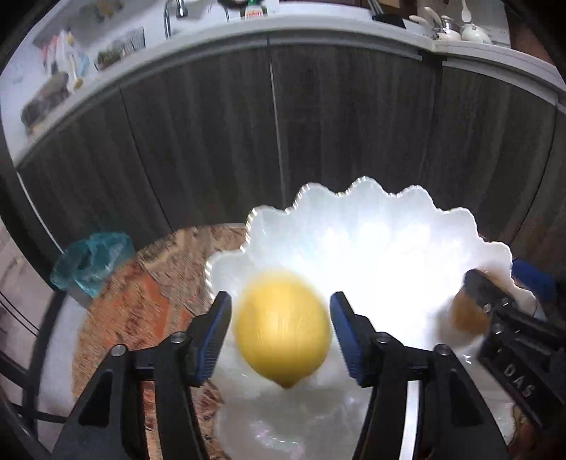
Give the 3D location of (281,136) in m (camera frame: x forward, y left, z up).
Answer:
(0.505, -0.001, 0.261)

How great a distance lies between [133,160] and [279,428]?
69.2 cm

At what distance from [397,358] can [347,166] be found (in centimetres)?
58.1

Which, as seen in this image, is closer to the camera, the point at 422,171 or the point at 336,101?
the point at 336,101

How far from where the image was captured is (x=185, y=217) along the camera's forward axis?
2.177ft

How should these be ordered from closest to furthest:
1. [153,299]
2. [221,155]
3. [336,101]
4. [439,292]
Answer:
1. [439,292]
2. [153,299]
3. [336,101]
4. [221,155]

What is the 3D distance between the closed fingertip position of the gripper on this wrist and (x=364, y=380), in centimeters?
7.7

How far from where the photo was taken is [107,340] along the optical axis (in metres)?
0.165

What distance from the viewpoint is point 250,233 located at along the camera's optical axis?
7.16 inches

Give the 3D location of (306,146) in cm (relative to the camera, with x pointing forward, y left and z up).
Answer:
(52.6, -6.7, 24.4)

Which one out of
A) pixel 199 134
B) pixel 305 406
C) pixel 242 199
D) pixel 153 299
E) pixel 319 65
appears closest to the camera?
pixel 305 406

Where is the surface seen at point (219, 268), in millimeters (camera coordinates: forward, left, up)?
(154, 45, -20)

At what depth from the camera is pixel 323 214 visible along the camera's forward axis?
21.7 centimetres

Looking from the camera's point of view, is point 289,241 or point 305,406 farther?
point 289,241

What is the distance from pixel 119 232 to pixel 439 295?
953mm

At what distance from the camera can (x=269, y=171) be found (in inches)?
22.49

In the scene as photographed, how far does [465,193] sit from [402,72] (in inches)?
13.55

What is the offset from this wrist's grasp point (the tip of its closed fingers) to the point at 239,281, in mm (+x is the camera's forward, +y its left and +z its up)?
(34, 32, 3)

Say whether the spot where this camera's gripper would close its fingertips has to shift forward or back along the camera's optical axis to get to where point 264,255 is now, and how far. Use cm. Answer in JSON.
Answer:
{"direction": "forward", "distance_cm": 5.8}

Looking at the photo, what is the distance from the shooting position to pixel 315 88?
420 mm

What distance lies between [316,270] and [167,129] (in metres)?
0.525

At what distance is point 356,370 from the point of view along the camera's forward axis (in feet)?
0.221

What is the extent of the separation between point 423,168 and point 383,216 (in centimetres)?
50.1

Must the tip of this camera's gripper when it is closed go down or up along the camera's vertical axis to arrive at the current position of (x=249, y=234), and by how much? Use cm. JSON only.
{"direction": "up", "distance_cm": 4.0}

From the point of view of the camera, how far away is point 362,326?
8.3cm

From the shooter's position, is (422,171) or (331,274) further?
(422,171)

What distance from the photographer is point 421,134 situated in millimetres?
483
